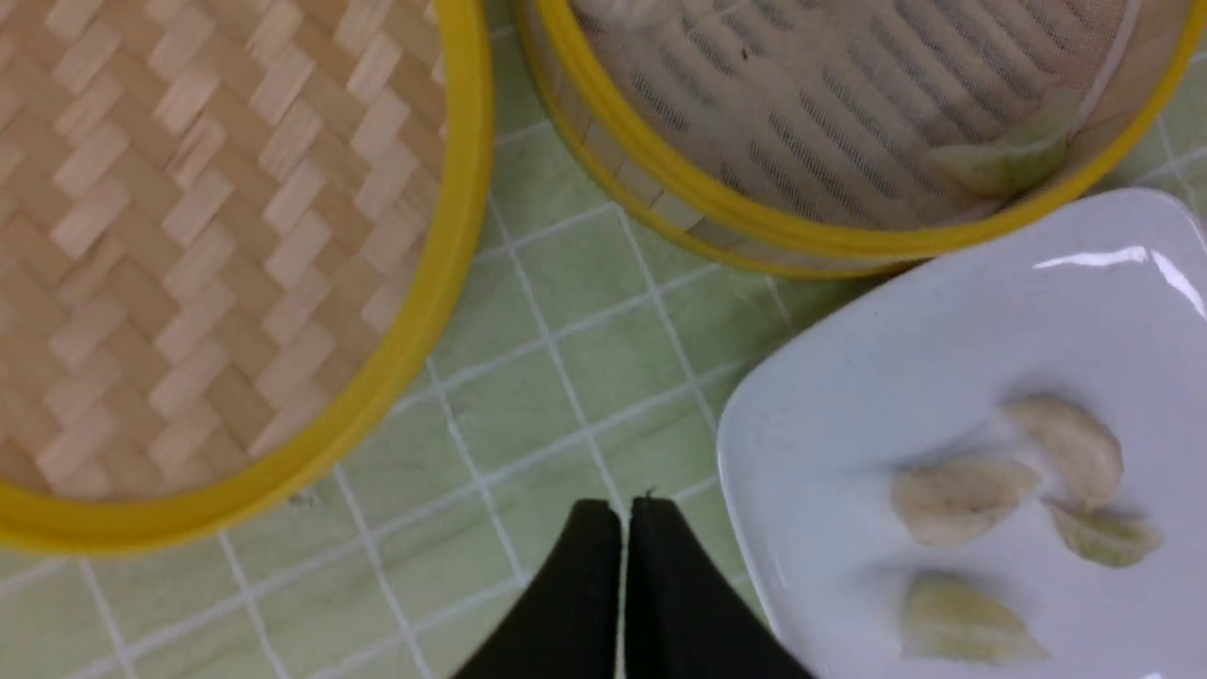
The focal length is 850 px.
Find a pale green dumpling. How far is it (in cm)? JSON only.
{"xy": [962, 628], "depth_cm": 32.8}
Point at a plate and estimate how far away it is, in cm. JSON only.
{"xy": [1058, 312], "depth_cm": 36.4}
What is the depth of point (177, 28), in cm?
30.9
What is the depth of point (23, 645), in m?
0.311
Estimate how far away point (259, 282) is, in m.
0.295
